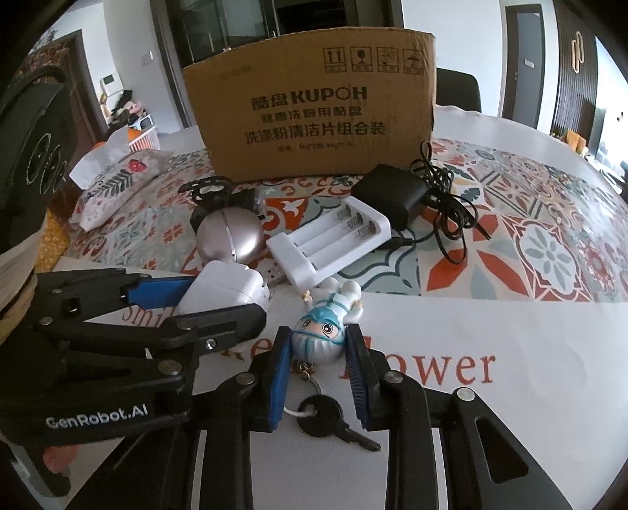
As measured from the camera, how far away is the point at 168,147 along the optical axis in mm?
493

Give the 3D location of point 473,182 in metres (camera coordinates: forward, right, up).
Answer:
(0.213, 0.170, 0.096)

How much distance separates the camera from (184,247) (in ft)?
0.651

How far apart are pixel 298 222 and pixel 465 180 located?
0.618 ft

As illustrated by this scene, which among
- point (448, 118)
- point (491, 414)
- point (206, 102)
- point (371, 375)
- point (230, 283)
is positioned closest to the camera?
point (491, 414)

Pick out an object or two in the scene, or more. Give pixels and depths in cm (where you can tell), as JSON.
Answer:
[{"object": "small blue-and-white figurine keychain", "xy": [322, 330], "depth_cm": 10.3}, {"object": "adapter", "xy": [220, 290], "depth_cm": 11.9}, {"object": "black key", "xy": [322, 420], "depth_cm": 9.9}, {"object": "tissue pack", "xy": [114, 184]}]

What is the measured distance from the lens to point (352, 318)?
0.389 ft

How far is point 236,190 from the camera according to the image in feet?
0.814

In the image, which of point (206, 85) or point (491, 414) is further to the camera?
point (206, 85)

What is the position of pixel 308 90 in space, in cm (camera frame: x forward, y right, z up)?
(16.2, -0.8, 15.1)

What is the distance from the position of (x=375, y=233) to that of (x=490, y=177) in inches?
7.83

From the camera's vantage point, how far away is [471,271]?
0.470 ft

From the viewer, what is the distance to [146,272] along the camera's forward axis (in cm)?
18.6

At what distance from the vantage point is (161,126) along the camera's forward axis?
1.374 metres

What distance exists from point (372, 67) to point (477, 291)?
18.5 centimetres

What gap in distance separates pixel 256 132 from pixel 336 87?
0.285 ft

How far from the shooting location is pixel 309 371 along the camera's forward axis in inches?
4.67

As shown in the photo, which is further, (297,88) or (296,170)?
(296,170)
